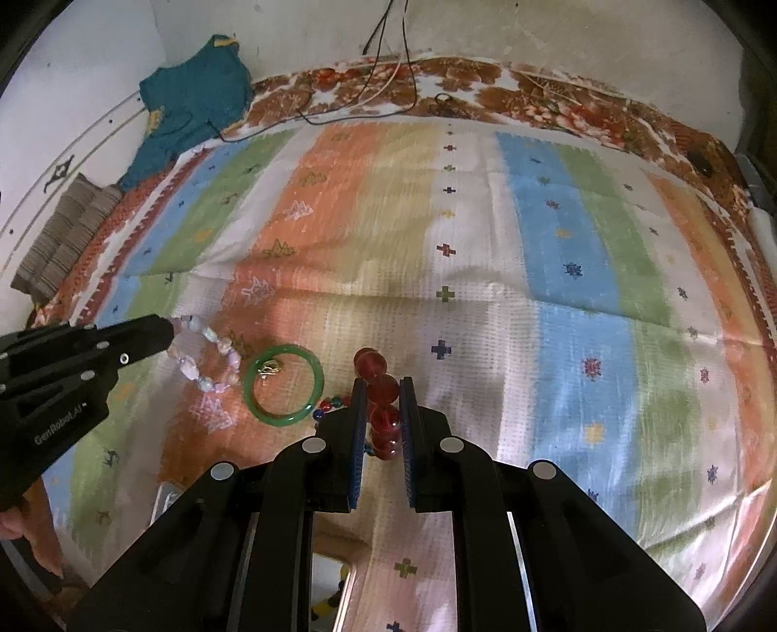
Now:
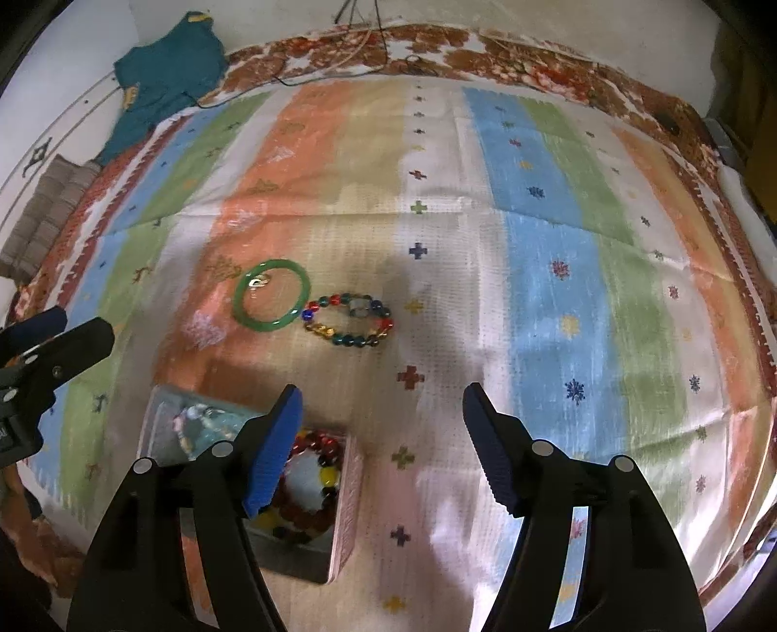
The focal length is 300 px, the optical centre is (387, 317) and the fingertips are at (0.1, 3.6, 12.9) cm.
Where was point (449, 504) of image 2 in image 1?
[445, 610]
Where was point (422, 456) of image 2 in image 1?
[424, 568]
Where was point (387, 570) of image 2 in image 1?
out of view
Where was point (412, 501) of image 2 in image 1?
[409, 608]
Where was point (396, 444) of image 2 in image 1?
[400, 555]
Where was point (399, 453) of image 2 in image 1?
[402, 563]
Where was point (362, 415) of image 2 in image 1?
[369, 524]
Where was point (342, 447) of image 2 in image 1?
[348, 554]
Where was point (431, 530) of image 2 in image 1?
[425, 629]
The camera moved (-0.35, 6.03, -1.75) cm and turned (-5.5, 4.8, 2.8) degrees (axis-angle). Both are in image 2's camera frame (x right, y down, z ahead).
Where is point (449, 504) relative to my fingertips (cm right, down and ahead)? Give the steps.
Match in image 1: (445, 610)
Lens distortion: too large to triangulate
Estimated depth ≈ 16.4 cm
Right of the camera ≈ 4.0 cm
Down from the camera ≈ 12.1 cm
Offset = (right, down, depth) − fingertips = (4.0, 12.1, 16.4) − (0.1, 3.6, 12.9) = (3.9, 8.5, 3.5) cm
Between the fingers? no
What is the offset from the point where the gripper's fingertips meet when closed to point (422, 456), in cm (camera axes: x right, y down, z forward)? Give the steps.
Match in image 1: (424, 568)
Lens distortion: too large to triangulate
Estimated depth ≈ 18.2 cm
Right of the camera ≈ 2.3 cm
Down from the camera ≈ 9.1 cm
Offset = (right, down, depth) − fingertips = (2.3, 9.1, 18.2) − (0.1, 3.6, 12.9) = (2.2, 5.5, 5.3) cm
Between the fingers? no
